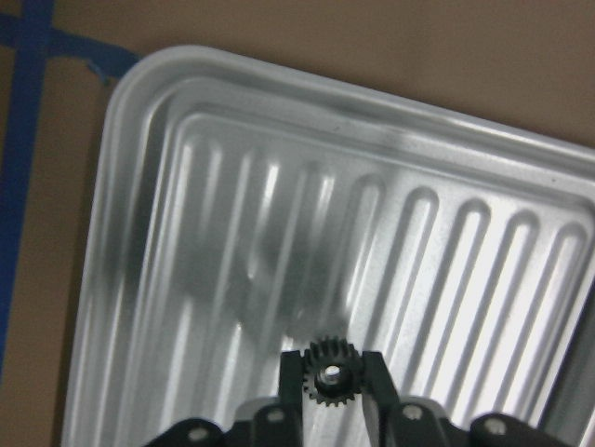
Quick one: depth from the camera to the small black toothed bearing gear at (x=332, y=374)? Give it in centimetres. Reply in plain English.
From the lens, the small black toothed bearing gear at (x=332, y=374) is about 14.2 centimetres away.
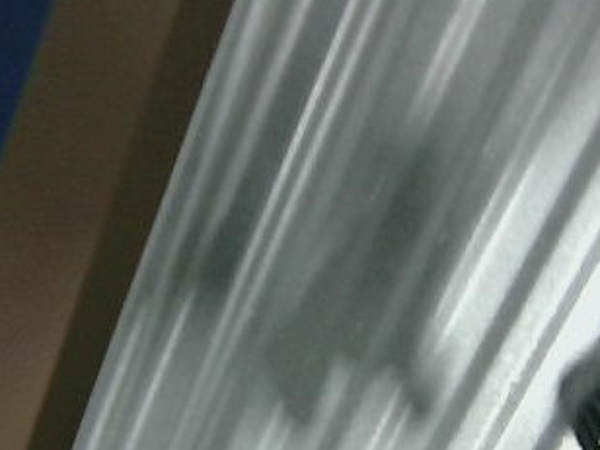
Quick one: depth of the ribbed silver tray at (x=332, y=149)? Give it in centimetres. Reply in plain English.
From the lens, the ribbed silver tray at (x=332, y=149) is about 15.9 centimetres away.
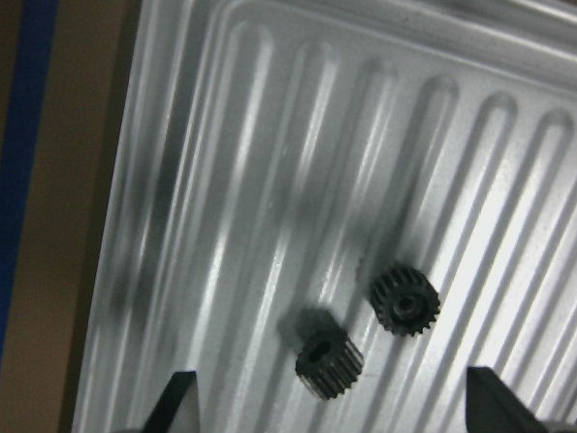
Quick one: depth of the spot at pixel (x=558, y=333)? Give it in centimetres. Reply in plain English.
From the lens, the spot at pixel (x=558, y=333) is about 16.6 centimetres away.
